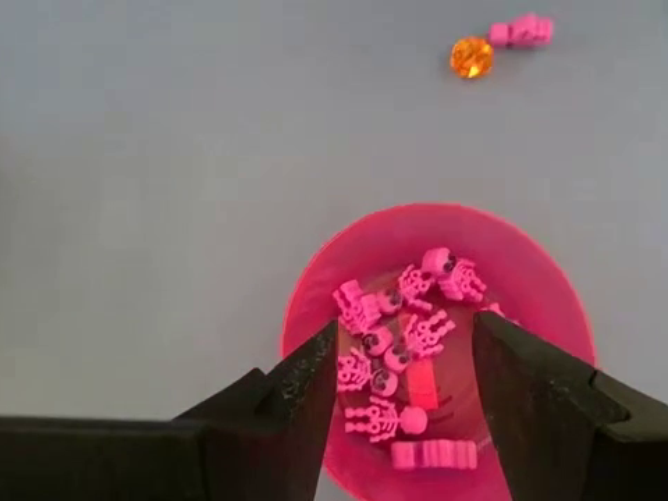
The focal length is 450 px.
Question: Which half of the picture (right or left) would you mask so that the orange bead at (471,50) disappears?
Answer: Right.

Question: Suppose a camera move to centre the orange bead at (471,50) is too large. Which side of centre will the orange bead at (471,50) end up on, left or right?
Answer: Left.

